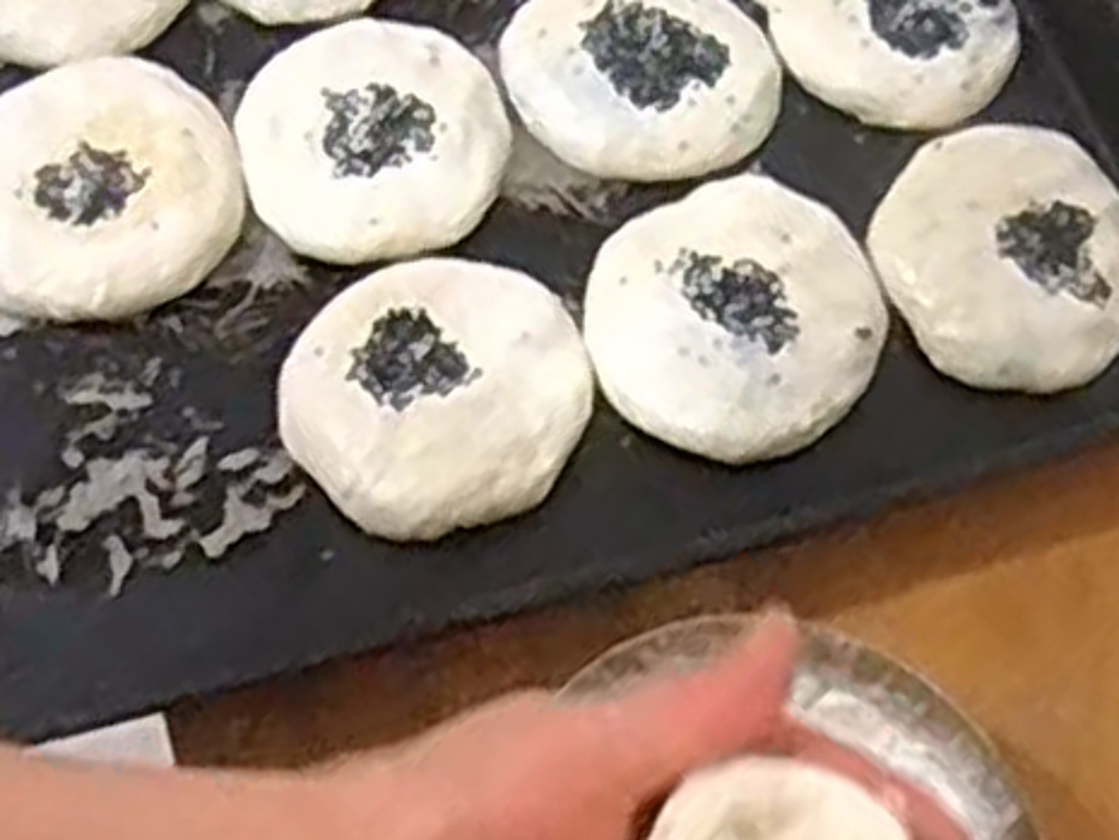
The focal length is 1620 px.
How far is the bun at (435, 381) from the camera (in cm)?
56.8
